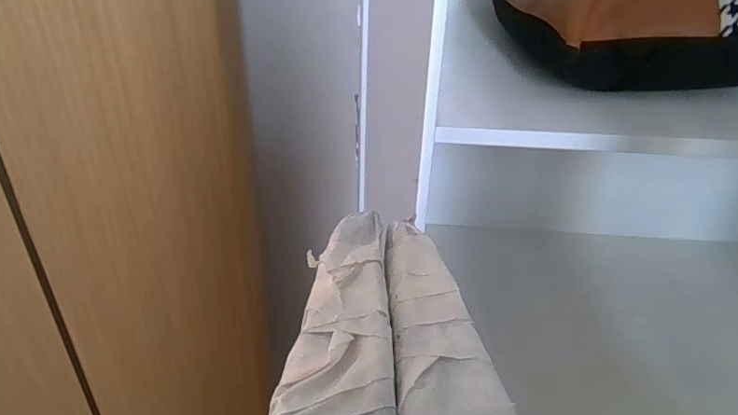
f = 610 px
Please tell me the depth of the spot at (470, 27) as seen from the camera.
859 mm.
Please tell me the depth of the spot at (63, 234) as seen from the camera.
400 mm.
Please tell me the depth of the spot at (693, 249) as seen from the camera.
1183 mm.
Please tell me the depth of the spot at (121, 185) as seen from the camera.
378 mm.
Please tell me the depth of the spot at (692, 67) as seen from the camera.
658 mm.
